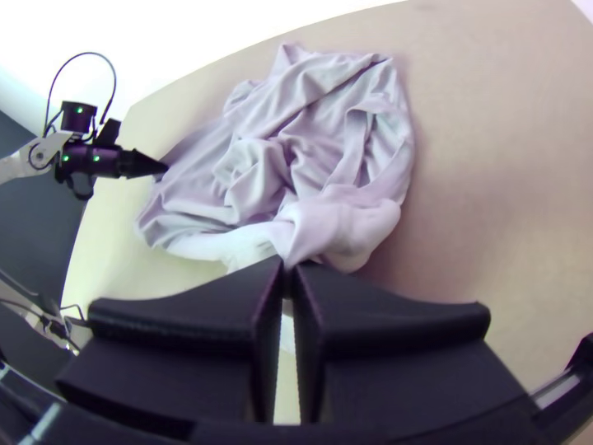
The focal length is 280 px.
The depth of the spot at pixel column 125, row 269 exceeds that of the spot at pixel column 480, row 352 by 410 millimeters.
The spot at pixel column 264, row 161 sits 286 millimeters from the camera.
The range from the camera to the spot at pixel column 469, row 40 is 273 millimeters.
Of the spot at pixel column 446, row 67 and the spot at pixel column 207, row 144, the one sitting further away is the spot at pixel column 207, row 144.
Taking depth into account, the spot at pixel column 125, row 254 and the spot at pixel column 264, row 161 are 364 millimeters apart.
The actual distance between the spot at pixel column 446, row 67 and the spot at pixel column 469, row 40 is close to 69 millimeters.
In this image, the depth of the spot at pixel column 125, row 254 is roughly 466 millimeters.
